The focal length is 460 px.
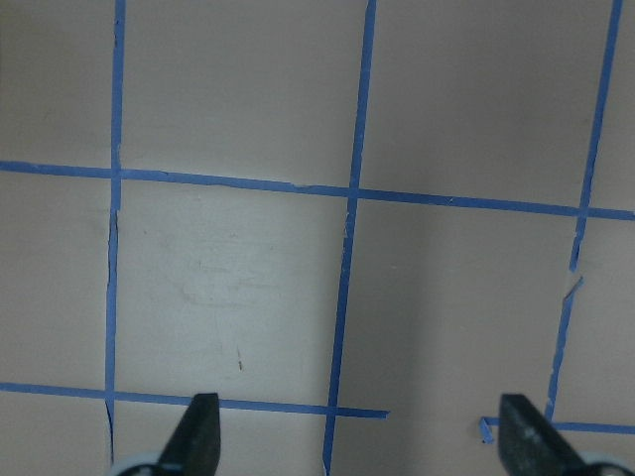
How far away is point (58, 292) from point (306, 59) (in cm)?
34.8

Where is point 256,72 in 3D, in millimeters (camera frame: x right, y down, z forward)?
(-62, -164, 452)

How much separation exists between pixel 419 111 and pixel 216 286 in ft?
0.896

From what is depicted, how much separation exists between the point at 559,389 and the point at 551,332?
0.218ft

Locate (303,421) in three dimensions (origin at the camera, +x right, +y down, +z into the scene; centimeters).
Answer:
(-1.9, 20.0, 50.5)

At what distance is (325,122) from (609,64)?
290 mm

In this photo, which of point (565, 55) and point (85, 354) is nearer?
point (565, 55)

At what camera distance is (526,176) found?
18.58 inches

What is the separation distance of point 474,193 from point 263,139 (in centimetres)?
22.3

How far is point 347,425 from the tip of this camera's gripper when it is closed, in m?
0.377

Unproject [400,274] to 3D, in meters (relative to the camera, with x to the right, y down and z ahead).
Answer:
(0.084, 0.036, 0.484)

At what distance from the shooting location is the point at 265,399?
19.68 inches

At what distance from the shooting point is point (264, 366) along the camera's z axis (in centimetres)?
49.4

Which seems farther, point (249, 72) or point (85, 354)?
point (85, 354)

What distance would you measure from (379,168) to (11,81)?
1.219ft

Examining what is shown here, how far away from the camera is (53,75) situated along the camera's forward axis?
1.468 ft

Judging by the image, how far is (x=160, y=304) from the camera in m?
0.482

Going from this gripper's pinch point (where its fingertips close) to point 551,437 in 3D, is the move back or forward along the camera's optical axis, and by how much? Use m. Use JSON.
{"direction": "back", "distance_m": 0.044}

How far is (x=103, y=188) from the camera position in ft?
1.522

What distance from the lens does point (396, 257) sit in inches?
18.94

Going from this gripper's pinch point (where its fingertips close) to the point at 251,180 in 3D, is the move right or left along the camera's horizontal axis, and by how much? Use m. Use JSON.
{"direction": "left", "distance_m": 0.082}

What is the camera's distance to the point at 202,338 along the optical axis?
0.488 metres

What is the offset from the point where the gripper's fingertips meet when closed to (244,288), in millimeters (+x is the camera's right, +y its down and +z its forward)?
(-92, -7, 322)

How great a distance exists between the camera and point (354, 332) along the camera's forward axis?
1.613ft

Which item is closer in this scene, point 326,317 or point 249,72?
point 249,72
